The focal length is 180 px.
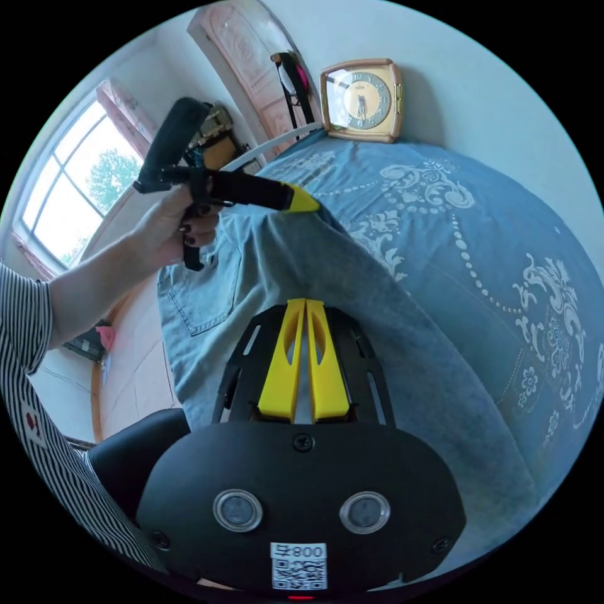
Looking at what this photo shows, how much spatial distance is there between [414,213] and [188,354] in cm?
44.9

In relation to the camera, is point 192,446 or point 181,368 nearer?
point 192,446

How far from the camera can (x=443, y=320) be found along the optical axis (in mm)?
169

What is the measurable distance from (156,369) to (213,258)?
1374mm

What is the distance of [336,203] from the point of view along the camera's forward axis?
0.331 metres

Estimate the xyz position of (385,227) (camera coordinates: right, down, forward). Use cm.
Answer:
(13.7, -12.5, 26.1)

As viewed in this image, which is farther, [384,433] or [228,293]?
[228,293]

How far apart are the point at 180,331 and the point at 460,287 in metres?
0.440

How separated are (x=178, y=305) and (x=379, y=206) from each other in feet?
1.413

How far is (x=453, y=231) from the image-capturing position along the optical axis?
0.699 ft

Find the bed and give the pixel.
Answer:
(504, 251)

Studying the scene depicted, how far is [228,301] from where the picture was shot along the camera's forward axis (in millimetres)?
268

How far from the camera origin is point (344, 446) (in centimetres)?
4.2

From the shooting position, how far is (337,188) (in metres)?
0.358

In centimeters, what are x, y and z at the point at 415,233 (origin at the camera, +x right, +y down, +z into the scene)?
(17.9, -11.0, 23.6)

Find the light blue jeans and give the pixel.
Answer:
[353, 295]

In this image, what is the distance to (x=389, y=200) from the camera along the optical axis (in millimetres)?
288

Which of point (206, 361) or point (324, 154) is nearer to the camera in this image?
point (206, 361)

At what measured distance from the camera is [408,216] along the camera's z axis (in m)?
0.256
